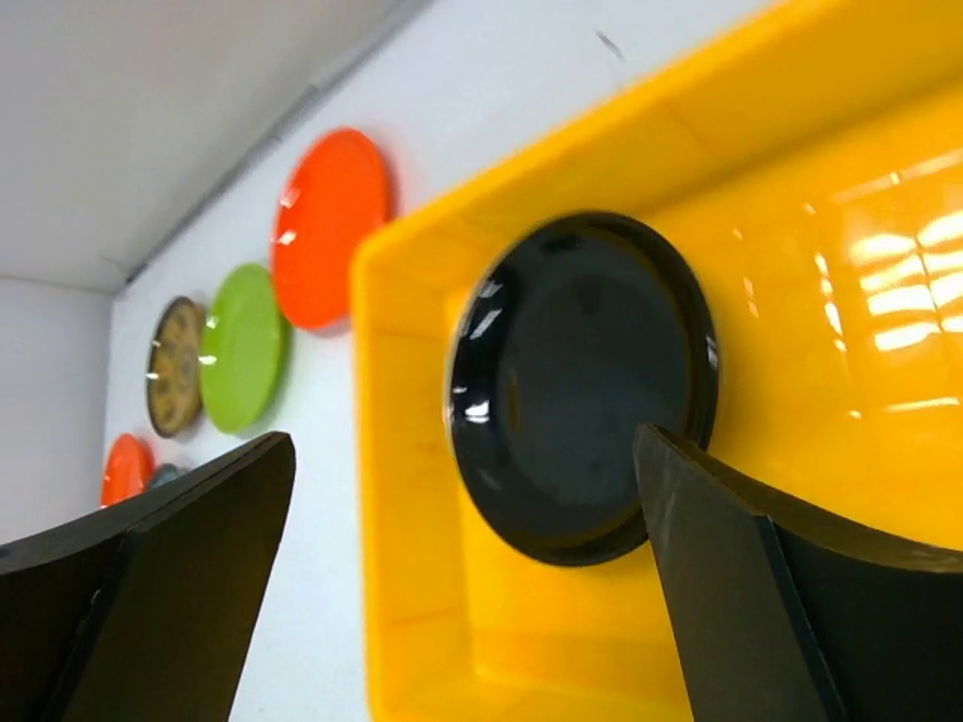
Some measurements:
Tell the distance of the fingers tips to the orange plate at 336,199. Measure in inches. approx 13.7 in
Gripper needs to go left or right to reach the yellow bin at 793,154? That's right.
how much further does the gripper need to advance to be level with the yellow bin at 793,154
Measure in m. Estimated 0.125 m.
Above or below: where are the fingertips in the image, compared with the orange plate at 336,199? The fingertips appear below the orange plate at 336,199 in the image.
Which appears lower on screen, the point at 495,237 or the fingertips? The fingertips are lower in the shot.
